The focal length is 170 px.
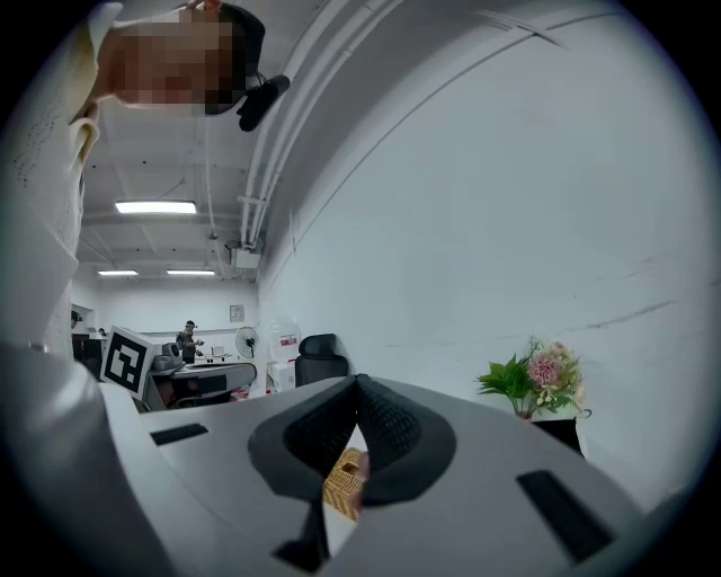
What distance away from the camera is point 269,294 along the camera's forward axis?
10.055 feet

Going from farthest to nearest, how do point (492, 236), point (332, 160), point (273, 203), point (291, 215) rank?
point (273, 203) > point (291, 215) > point (332, 160) > point (492, 236)

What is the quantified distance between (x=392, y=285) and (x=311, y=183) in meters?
1.499

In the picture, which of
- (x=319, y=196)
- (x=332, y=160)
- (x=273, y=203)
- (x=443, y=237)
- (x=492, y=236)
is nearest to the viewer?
(x=492, y=236)

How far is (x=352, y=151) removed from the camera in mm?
1012

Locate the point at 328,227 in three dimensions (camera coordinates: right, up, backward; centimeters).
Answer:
(-23.9, 48.1, -124.2)

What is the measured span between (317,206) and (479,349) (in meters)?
1.534

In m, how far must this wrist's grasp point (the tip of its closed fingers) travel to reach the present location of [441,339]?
0.563

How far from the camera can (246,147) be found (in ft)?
5.170

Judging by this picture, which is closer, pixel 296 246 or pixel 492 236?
pixel 492 236

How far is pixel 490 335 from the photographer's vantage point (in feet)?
1.421

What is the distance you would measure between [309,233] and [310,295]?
1.925 feet

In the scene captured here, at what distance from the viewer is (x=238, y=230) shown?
2.817 m

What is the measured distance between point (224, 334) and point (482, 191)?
5448mm

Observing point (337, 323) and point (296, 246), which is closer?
point (337, 323)

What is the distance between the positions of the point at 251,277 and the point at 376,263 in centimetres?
497.3

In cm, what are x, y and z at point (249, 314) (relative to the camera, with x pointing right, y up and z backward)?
(-310.6, -70.0, -428.9)

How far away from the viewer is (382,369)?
0.788 meters

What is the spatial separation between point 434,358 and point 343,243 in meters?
0.840

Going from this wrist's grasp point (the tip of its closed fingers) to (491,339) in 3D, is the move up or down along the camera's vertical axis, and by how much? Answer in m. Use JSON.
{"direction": "down", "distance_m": 0.098}

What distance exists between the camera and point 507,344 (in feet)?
1.282

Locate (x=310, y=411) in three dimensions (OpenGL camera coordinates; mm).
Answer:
(-23, -57, -68)

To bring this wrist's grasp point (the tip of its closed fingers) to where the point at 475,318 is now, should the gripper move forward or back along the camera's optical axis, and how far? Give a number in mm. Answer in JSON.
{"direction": "forward", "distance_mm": 366}

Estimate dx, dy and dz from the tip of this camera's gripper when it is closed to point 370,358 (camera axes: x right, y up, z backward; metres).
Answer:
(0.061, -0.311, -0.756)

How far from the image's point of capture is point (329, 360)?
3.426 ft

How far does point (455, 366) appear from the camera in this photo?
0.515 metres

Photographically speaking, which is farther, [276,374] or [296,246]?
[296,246]
